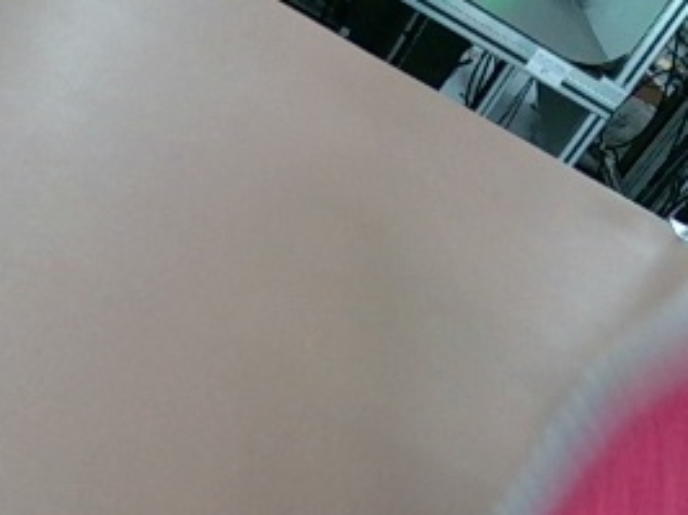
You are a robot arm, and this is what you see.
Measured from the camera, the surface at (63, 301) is 0.650 metres away.
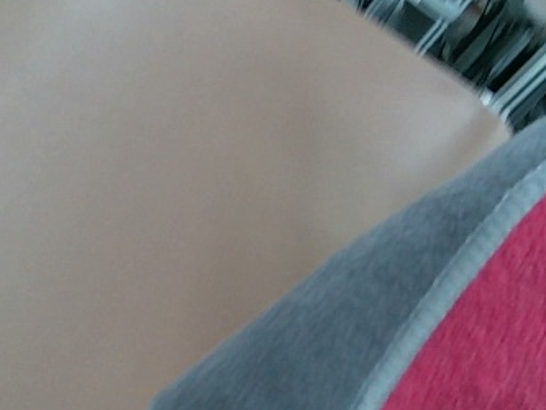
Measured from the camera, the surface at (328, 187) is 0.824 metres away.
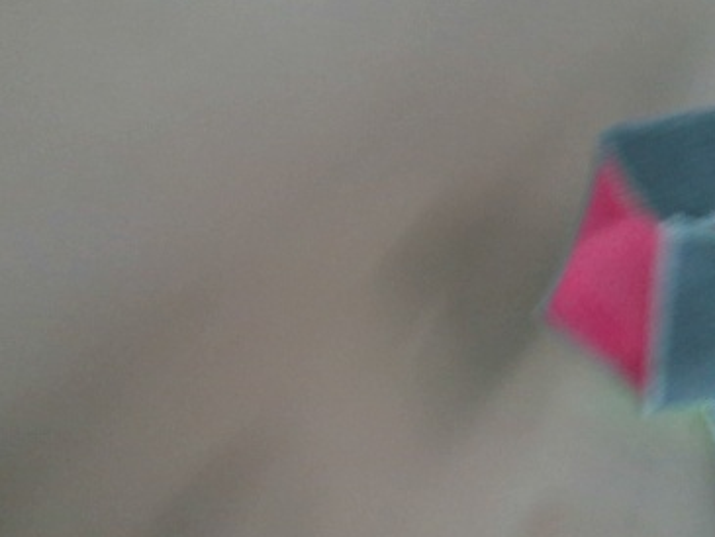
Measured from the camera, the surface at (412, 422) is 0.584 metres away.
